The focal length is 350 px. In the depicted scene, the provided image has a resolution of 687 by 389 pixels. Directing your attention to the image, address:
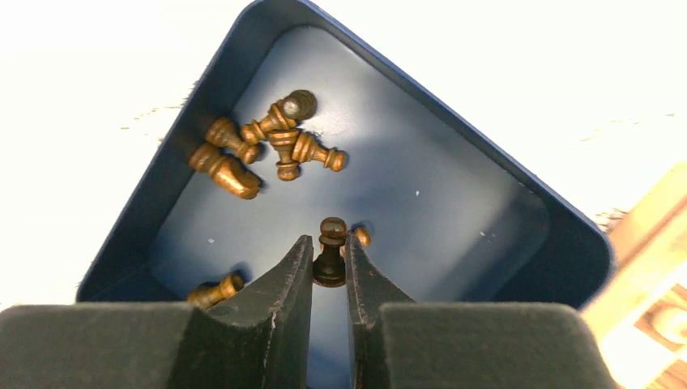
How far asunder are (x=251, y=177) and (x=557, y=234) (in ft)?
0.549

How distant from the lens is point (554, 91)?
0.179m

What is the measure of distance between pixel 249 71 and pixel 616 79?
0.611ft

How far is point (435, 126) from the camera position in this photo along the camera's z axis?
0.187 metres

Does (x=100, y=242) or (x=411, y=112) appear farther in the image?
(x=100, y=242)

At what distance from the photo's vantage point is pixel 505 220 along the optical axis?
0.640 feet

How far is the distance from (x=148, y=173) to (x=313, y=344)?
14.4cm

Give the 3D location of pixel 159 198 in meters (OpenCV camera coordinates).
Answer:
(-0.097, 0.000, 0.179)

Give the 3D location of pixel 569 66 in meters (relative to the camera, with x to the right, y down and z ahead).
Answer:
(0.113, -0.067, 0.176)

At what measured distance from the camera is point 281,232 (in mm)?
209

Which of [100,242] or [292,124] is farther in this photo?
[100,242]

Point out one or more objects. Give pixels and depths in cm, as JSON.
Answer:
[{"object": "upright dark brown pawn", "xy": [330, 247], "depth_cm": 14.1}, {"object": "dark blue box", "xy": [438, 186], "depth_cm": 19.4}]

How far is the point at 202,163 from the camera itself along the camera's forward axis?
0.185 meters

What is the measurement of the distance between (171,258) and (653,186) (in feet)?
0.914

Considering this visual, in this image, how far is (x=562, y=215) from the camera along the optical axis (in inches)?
6.56

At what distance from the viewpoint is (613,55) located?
0.173 metres

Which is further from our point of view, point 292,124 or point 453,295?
point 453,295

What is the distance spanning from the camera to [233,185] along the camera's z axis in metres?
0.186
